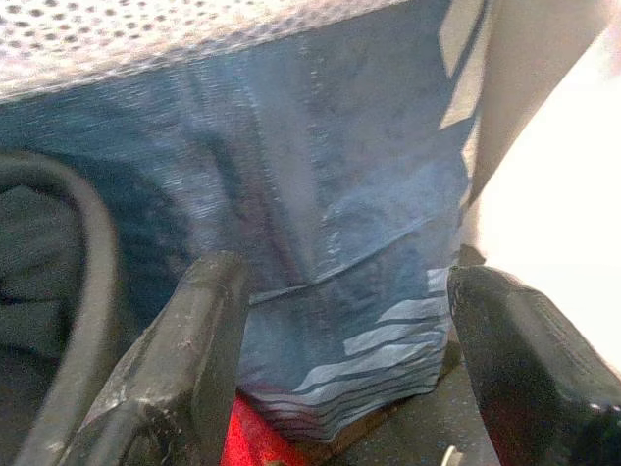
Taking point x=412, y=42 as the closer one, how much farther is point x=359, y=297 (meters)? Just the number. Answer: 0.108
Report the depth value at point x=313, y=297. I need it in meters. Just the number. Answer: 0.374
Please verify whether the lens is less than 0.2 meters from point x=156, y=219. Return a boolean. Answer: false
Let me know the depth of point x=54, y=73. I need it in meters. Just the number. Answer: 0.190
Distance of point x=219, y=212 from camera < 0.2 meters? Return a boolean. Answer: false
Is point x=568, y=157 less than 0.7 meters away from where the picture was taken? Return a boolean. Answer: true
